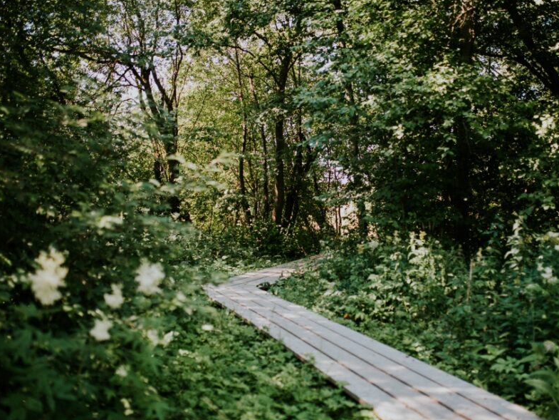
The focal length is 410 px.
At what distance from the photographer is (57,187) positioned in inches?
112

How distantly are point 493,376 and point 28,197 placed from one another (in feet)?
13.5

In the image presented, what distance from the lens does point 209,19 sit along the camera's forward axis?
1243cm

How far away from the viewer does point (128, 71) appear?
12237 millimetres

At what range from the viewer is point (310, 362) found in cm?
411

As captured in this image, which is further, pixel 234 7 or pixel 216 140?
pixel 216 140

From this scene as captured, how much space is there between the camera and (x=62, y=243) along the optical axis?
105 inches

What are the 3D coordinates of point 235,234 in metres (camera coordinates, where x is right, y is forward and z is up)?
(-1.31, 12.30, -0.72)

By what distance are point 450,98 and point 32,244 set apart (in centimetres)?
666

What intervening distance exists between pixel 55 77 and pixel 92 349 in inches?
141

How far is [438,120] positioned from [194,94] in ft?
33.1

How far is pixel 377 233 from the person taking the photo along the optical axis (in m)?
8.08

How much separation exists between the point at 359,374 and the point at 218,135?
1008 centimetres

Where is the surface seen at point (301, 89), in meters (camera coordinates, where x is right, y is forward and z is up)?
(0.46, 8.56, 2.49)

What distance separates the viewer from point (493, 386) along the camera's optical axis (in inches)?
146

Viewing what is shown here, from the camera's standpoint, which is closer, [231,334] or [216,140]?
[231,334]

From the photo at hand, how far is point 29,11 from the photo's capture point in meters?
4.65

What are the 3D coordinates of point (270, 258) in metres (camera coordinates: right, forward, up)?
(-0.23, 11.25, -1.33)

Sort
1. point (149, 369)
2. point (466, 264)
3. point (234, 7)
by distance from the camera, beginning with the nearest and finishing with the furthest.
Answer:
point (149, 369)
point (466, 264)
point (234, 7)

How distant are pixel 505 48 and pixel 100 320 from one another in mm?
11633

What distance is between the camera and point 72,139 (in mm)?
3408

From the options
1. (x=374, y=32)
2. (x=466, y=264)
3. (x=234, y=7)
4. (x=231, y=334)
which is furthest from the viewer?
(x=234, y=7)

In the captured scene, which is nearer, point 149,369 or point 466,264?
point 149,369
